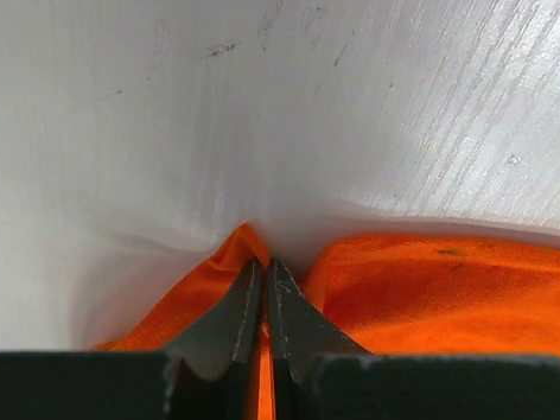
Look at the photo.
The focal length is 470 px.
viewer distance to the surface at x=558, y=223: 12.6cm.
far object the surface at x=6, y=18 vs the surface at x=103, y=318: The surface at x=103, y=318.
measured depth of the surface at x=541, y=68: 10.3cm.
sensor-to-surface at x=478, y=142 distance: 11.6cm.
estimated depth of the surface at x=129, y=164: 14.3cm.
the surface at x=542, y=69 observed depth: 10.3cm.
